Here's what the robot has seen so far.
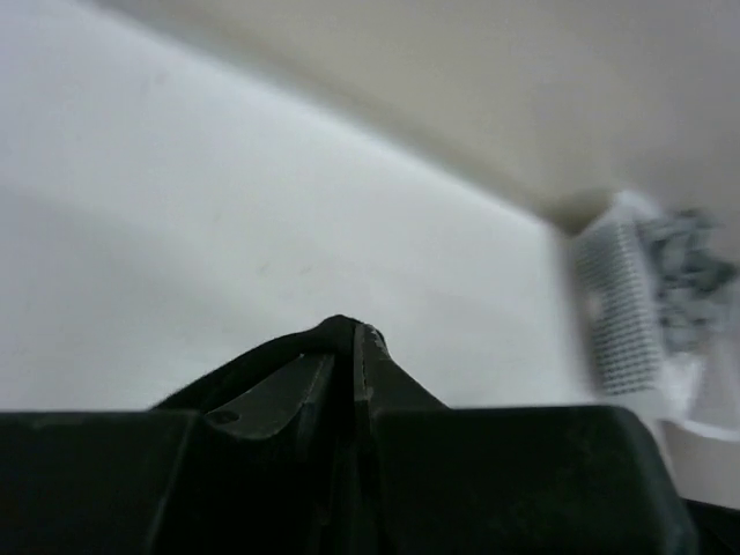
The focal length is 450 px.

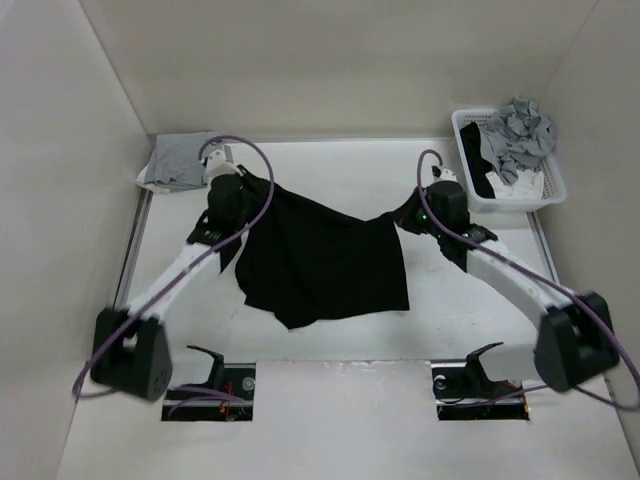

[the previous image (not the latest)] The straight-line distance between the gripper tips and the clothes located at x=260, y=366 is 47 millimeters.
